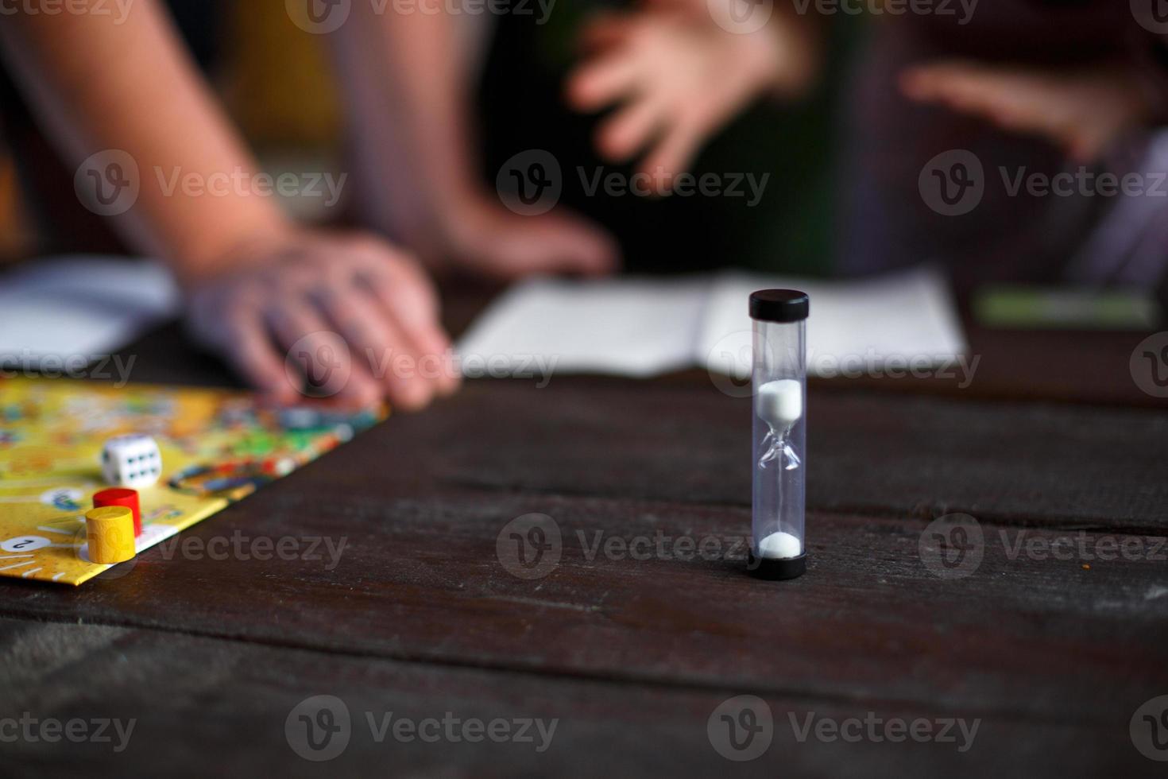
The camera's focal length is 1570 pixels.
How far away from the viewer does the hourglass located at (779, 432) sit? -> 53.3cm
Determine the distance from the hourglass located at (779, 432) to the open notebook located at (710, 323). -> 23.1cm
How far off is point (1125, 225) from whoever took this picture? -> 98.2cm
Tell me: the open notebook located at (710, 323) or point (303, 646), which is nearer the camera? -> point (303, 646)
